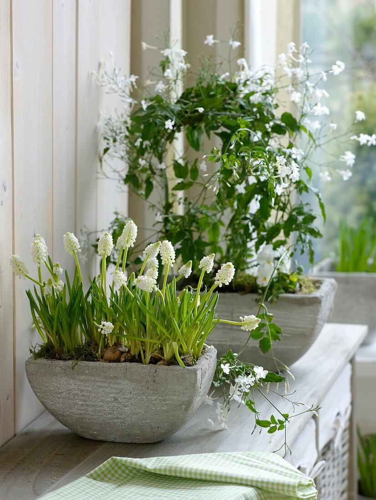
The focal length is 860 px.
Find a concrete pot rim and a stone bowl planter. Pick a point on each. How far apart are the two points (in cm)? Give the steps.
Concrete pot rim: pixel (123, 365), depth ~ 114.5 cm
Stone bowl planter: pixel (121, 395), depth ~ 114.7 cm
Offset in the image plane ~ 4.0 cm
Depth offset = 114.7 - 114.5 = 0.2 cm
Distance = sqrt(offset in the image plane**2 + depth offset**2) = sqrt(4.0**2 + 0.2**2) = 4.0 cm
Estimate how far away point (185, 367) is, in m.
1.136
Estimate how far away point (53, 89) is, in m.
1.325
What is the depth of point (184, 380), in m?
1.132
